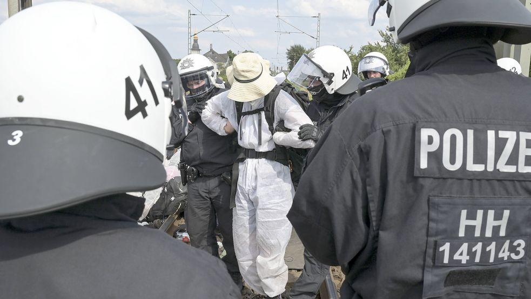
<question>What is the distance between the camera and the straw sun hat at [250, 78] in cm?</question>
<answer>About 405cm</answer>
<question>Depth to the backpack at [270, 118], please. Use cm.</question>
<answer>About 405cm</answer>
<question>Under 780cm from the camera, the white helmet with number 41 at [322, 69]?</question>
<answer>Yes</answer>
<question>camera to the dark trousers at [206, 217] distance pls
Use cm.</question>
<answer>About 445cm</answer>
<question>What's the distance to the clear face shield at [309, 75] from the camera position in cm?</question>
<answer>About 449cm</answer>
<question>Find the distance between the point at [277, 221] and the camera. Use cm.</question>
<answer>About 403cm</answer>
